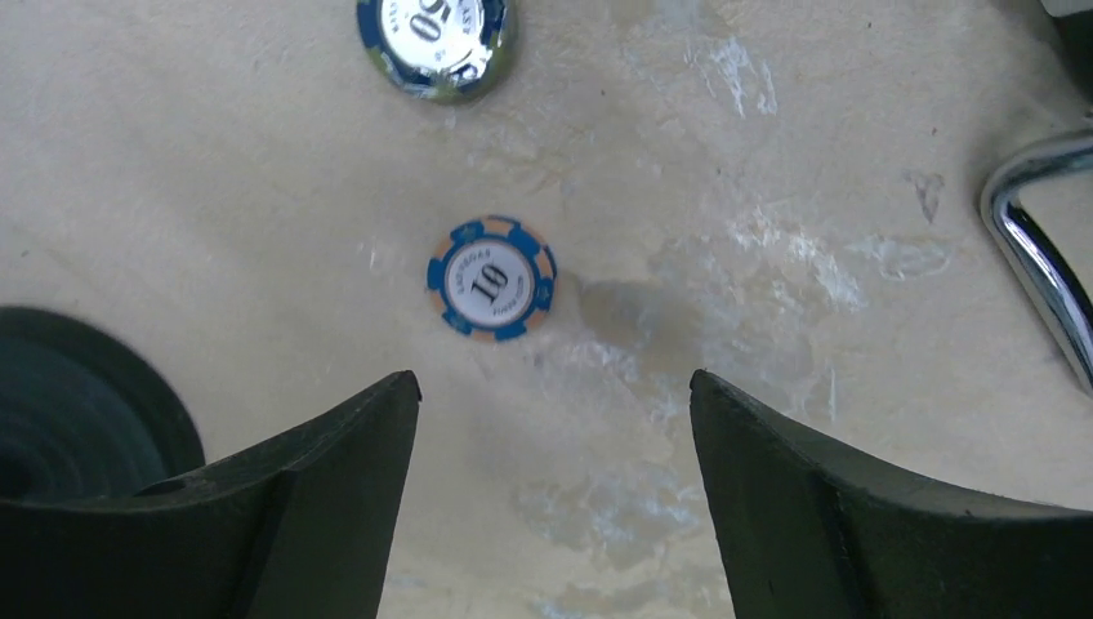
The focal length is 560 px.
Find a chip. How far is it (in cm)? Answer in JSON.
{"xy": [491, 265], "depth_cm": 17.5}
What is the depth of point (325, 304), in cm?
18.8
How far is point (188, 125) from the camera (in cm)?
17.0
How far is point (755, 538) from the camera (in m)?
0.103
